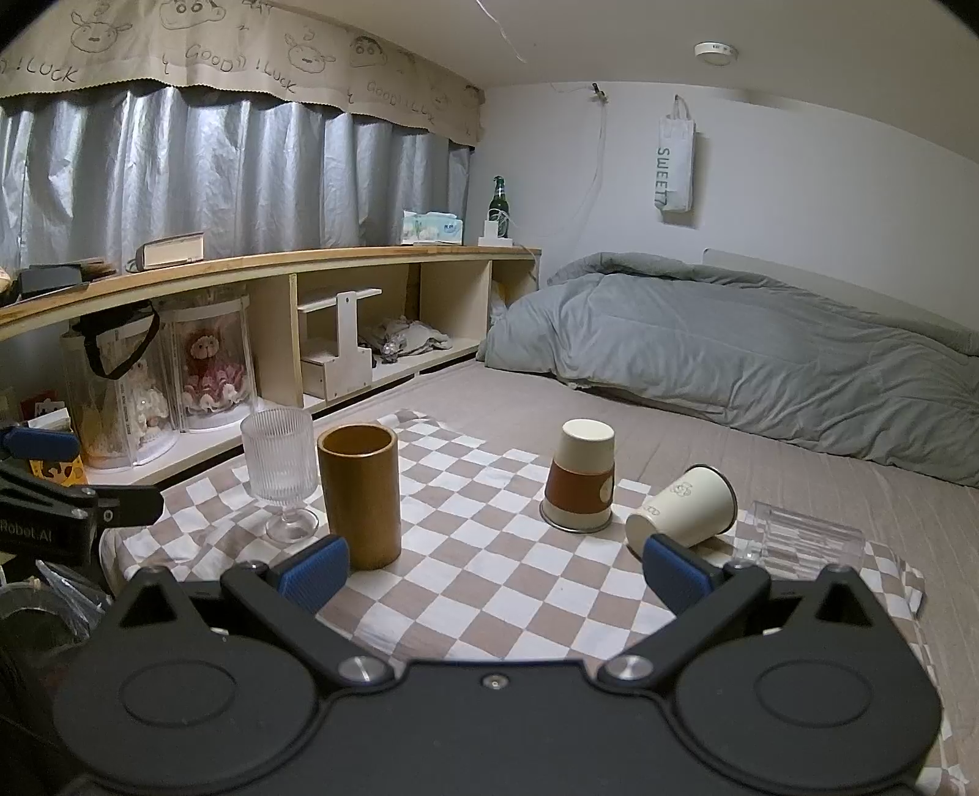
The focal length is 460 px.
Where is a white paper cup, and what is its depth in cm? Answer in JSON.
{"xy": [695, 509], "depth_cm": 41.9}
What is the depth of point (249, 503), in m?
0.48
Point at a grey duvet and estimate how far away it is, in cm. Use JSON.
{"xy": [749, 352], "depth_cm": 100.1}
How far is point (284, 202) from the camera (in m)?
0.91
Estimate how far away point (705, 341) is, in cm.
104.4
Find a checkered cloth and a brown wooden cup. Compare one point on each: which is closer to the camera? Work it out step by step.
Checkered cloth: pixel (484, 581), depth ≈ 39.7 cm
Brown wooden cup: pixel (372, 463), depth ≈ 36.0 cm
Compare the depths: 36.0 < 39.7
Closer: brown wooden cup
